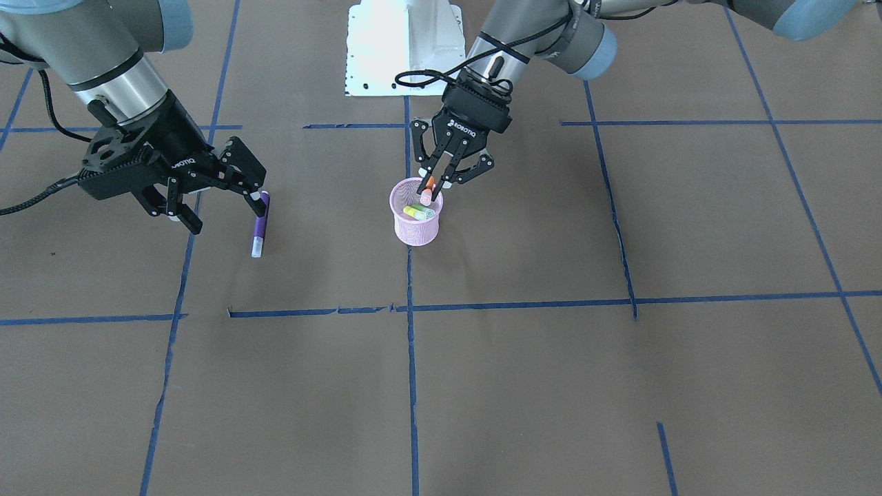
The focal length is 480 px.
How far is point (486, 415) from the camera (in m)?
0.77
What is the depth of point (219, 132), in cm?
96.5
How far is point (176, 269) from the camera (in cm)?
84.8
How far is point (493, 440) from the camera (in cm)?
75.2
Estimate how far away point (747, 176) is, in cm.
97.9
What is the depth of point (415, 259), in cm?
87.5
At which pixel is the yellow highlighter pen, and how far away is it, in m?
(420, 215), 0.792 m
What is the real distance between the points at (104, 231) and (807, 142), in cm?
142.6
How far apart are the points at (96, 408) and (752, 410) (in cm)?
105.7
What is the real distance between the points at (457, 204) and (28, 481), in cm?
80.2
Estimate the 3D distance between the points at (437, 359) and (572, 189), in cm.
43.7
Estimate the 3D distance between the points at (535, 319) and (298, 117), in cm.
63.4
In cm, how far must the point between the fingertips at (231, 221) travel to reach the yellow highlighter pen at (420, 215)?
29.5
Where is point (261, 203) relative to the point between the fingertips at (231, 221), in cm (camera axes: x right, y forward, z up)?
4.8, -2.5, 2.1
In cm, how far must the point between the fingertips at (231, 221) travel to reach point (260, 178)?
9.3
